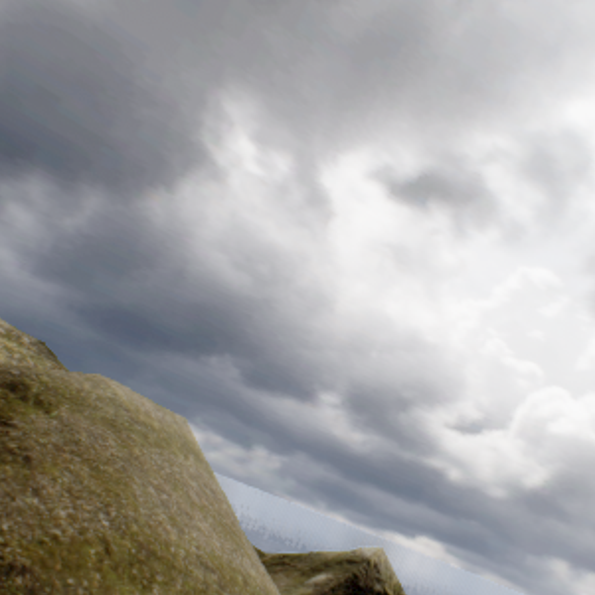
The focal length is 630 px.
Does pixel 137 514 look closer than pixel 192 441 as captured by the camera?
Yes

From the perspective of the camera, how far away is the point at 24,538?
23.2 ft

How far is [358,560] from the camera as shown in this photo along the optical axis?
28.8 m

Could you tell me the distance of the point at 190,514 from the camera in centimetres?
989

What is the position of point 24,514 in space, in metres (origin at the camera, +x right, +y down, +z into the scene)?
(-3.02, 2.53, 7.40)

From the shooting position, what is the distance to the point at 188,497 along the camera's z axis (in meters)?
10.4

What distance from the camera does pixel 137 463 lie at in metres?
9.81

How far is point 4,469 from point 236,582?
12.0 ft

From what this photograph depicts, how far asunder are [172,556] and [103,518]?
42.3 inches

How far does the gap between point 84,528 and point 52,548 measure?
1.87 feet

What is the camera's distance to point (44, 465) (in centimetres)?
827

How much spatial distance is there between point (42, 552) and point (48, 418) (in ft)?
8.68

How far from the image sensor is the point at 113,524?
8.09m

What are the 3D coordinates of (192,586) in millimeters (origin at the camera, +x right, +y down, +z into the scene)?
(-1344, 3878, 8230)

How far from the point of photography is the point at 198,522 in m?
9.90

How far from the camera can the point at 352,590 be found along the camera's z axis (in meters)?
26.9

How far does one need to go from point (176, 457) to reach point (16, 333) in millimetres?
40635

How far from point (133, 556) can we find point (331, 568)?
906 inches

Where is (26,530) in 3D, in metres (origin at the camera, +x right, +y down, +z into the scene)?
(-2.93, 2.65, 7.20)
